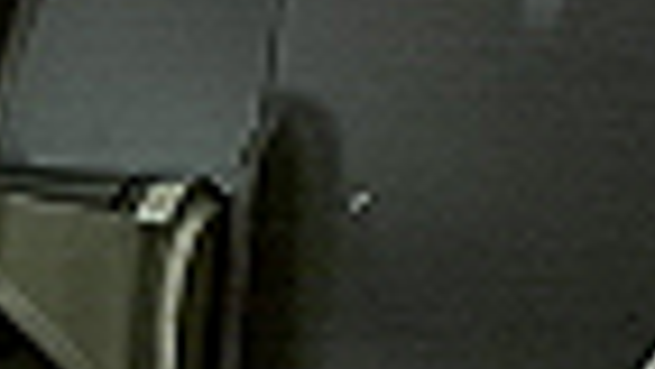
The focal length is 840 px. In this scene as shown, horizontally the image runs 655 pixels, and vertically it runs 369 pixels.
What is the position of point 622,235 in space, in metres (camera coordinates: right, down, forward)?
(0.131, 0.023, 0.383)

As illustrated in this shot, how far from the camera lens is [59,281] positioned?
0.279 m

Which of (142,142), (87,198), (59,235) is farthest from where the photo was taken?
(142,142)

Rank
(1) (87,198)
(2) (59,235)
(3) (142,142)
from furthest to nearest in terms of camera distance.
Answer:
(3) (142,142) → (1) (87,198) → (2) (59,235)

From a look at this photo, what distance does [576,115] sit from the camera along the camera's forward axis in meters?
0.399

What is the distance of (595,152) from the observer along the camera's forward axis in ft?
1.290

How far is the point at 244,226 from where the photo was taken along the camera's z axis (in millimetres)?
387

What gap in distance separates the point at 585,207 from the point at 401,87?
0.337ft

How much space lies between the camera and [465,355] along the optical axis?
1.235ft

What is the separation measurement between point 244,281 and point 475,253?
4.18 inches

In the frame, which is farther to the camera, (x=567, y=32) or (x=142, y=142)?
(x=142, y=142)

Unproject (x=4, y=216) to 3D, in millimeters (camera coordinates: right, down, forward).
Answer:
(-102, 10, 256)

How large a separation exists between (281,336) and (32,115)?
9.22 inches

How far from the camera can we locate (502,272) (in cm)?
38.4

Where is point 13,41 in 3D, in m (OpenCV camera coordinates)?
(-0.200, -0.091, 0.522)

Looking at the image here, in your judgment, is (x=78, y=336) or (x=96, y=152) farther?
(x=96, y=152)

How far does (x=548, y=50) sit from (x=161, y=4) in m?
0.237

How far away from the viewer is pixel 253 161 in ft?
1.305

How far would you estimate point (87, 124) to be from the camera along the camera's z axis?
0.499 metres

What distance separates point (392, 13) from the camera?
424 mm

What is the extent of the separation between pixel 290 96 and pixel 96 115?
0.483 feet

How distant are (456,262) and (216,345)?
0.115 meters
